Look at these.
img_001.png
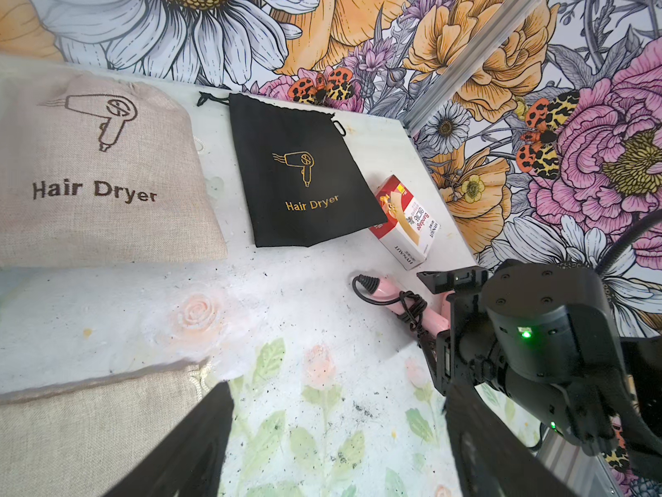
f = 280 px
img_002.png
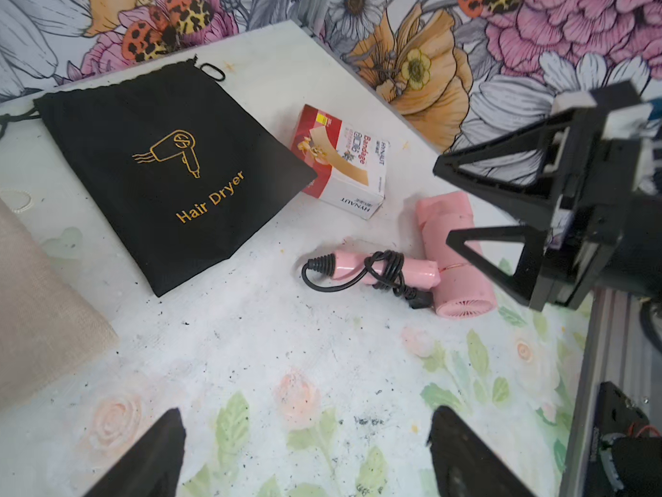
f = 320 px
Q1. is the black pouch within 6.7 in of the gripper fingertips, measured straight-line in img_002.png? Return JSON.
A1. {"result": false}

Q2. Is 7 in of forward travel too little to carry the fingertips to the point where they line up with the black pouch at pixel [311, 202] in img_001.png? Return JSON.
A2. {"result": true}

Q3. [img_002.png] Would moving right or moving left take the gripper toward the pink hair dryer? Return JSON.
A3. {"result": "right"}

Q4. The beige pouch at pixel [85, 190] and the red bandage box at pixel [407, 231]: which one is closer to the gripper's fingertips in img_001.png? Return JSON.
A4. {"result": "beige pouch"}

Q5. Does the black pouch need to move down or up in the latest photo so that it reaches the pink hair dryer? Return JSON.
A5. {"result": "down"}

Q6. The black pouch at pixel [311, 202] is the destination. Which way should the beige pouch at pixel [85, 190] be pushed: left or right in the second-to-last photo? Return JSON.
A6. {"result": "right"}

